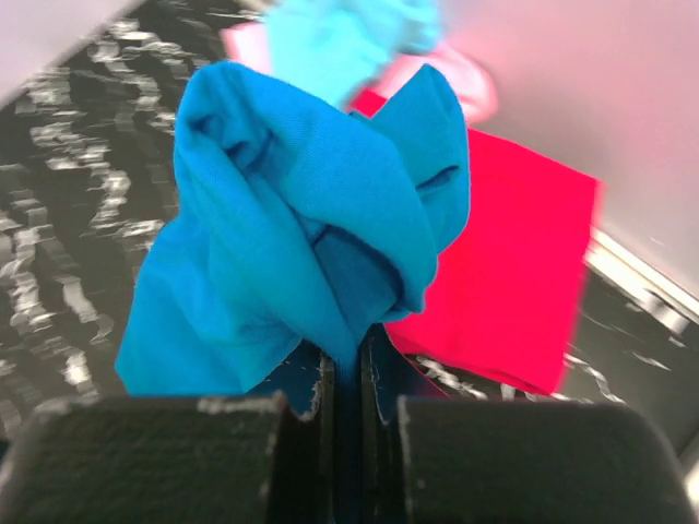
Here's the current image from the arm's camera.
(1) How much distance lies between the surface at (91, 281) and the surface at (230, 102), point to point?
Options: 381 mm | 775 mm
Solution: 381 mm
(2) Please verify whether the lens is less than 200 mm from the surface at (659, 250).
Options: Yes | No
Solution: No
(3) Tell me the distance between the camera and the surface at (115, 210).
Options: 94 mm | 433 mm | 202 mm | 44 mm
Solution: 433 mm
